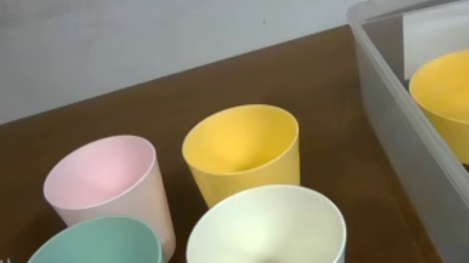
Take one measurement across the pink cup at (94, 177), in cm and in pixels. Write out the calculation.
Real span ≈ 8.1 cm
Endpoints: (55, 164), (166, 202)
Span in pixels = sqrt((166 - 55)^2 + (202 - 164)^2) = 117 px
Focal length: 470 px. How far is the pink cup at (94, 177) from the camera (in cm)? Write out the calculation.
Depth = focal length * real span / span in pixels = 470 * 8.1 / 117 = 32.5 cm
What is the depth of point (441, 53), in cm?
41.0
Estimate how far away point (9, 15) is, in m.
0.53
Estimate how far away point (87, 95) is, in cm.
60.5
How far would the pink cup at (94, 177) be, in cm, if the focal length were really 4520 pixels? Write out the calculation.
Depth = focal length * real span / span in pixels = 4520 * 8.1 / 117 = 312.9 cm
